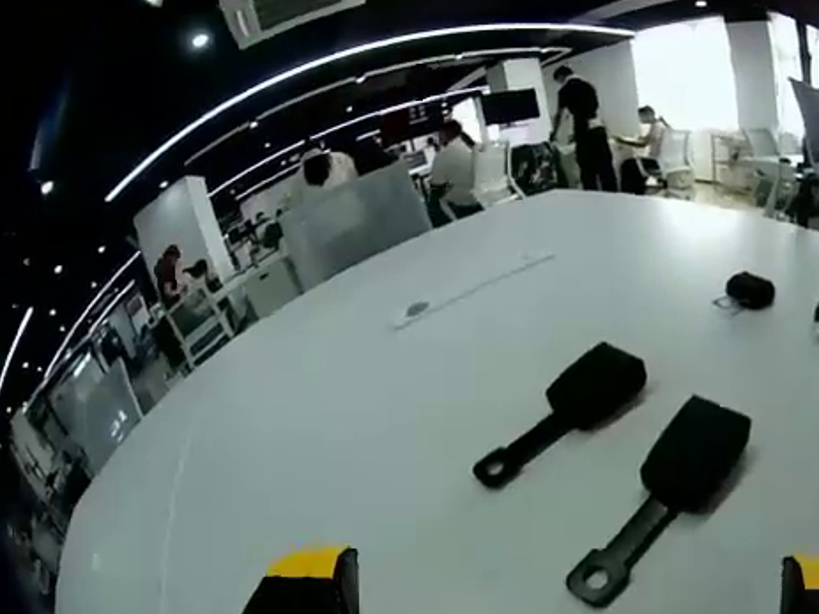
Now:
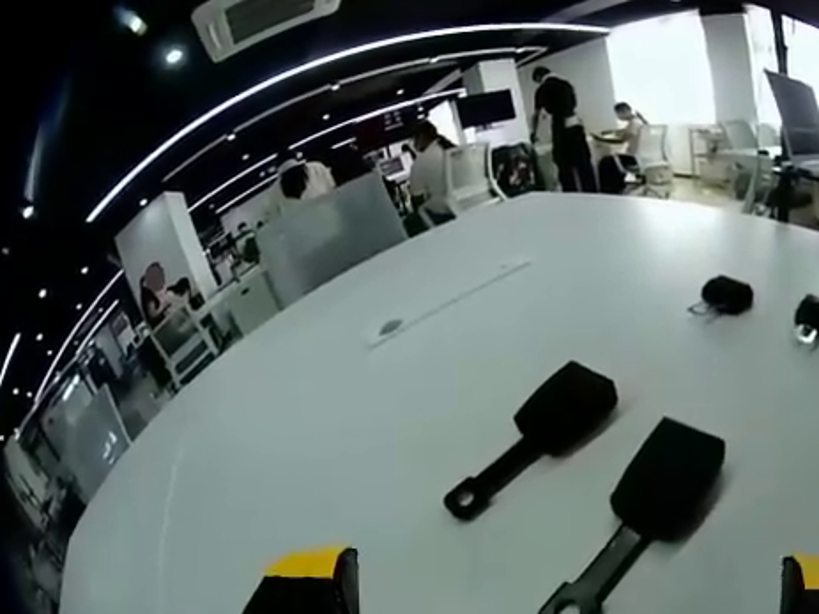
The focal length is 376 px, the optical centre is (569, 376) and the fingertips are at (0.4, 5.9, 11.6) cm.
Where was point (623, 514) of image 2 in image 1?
[652, 485]
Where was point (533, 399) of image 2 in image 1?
[564, 375]
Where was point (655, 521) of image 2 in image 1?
[682, 493]
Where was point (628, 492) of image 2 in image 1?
[657, 465]
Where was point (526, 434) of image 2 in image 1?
[556, 408]
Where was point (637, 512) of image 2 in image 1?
[665, 484]
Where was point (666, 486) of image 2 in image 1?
[694, 460]
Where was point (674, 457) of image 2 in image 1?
[702, 433]
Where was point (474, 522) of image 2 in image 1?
[503, 491]
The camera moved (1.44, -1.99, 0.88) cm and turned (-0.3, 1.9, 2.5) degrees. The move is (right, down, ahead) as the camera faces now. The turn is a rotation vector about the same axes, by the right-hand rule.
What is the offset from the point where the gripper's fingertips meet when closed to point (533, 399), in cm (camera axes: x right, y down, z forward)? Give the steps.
In image 1: (564, 375)
Lens distortion: small
With the camera's turn undone = (564, 375) rotated by (0.3, -1.9, -2.5) degrees = (551, 374)
Parallax in y = 374 - 399 = -25 px
Pixels from centre = 374 - 376 = -2 px
Depth = (focal length · move down - pixels from centre · move ahead) / parallax = (376 · (-1.99) - (-2) · 0.88) / (-25) = (-748.24 - (-1.76)) / (-25) = -746.48 / (-25) = 29.9 cm
Right of the camera = (x - centre x) · depth / focal length = (533 - 569) · 29.9 / 376 = -2.9 cm
Down from the camera = (y - centre y) · depth / focal length = (399 - 376) · 29.9 / 376 = 1.8 cm
Offset = (right, down, depth) - fingertips = (-2.9, 1.8, 29.9) - (0.4, 5.9, 11.6) = (-3.3, -4.1, 18.3) cm
Is that point where the fingertips would close? no
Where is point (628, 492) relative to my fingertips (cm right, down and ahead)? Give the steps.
In image 1: (657, 465)
Lens distortion: too large to triangulate
Depth ≈ 22.3 cm
Right of the camera ≈ 3.6 cm
Down from the camera ≈ 7.2 cm
Offset = (right, down, depth) - fingertips = (3.6, 7.2, 22.3) - (0.4, 5.9, 11.6) = (3.2, 1.3, 10.7) cm
Is that point where the fingertips would close? no
